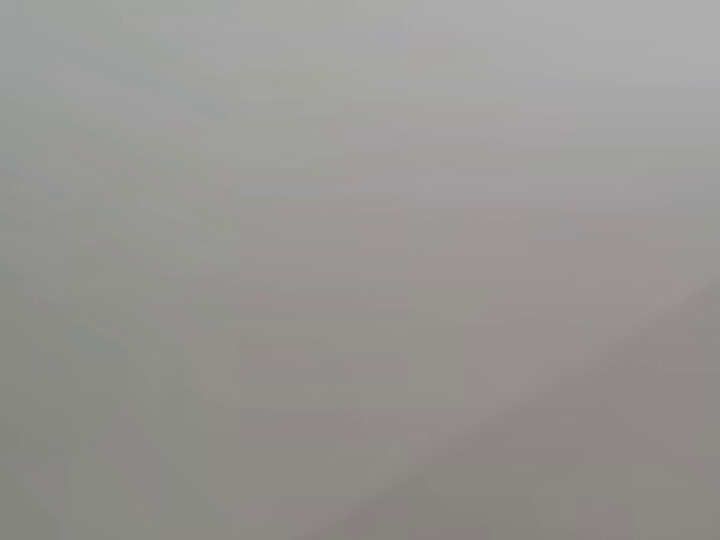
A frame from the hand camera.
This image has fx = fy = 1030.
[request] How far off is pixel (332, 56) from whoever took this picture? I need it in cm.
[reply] 38.4 cm
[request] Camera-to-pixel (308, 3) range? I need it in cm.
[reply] 37.7 cm
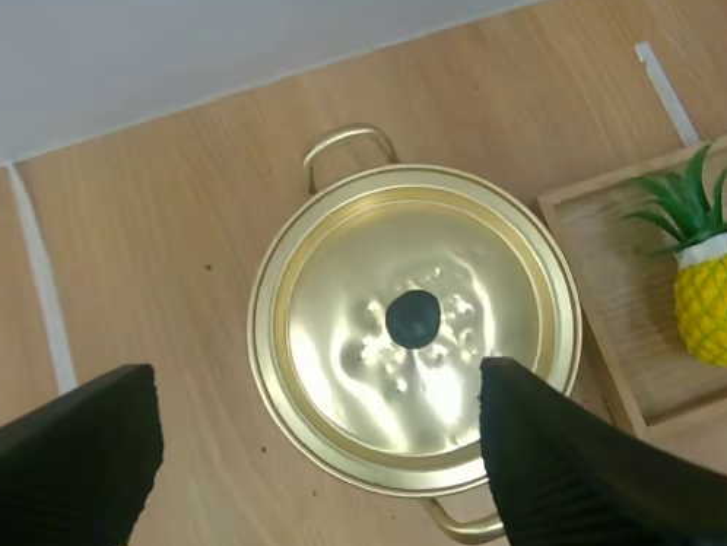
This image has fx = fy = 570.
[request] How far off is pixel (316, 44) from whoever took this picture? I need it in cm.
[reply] 38.5 cm
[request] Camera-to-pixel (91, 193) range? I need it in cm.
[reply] 39.4 cm
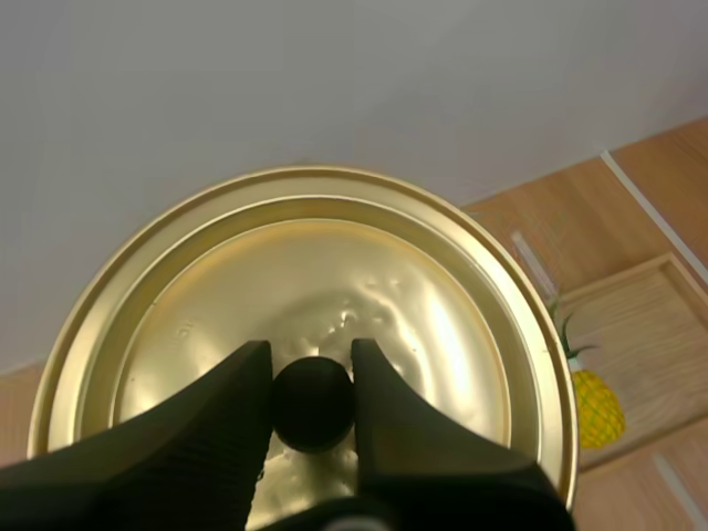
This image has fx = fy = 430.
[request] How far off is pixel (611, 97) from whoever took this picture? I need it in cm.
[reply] 44.9 cm
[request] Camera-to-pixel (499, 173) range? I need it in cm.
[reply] 49.7 cm
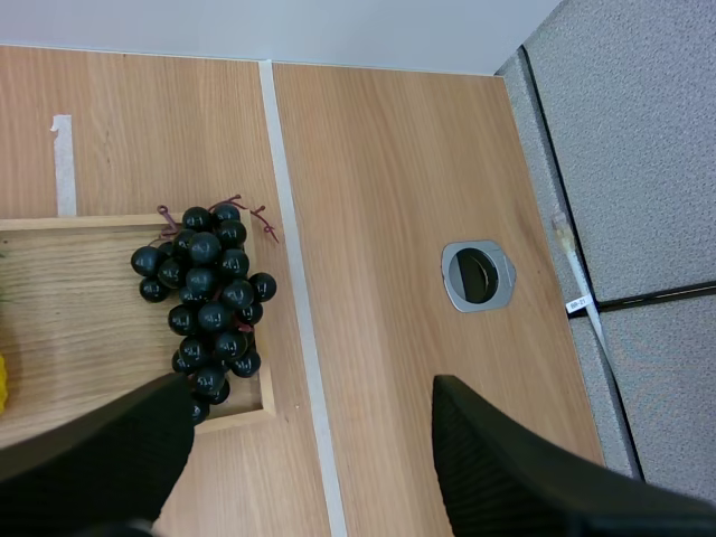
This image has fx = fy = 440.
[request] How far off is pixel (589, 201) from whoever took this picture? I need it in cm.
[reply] 41.7 cm
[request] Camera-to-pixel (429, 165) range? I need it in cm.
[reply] 43.6 cm
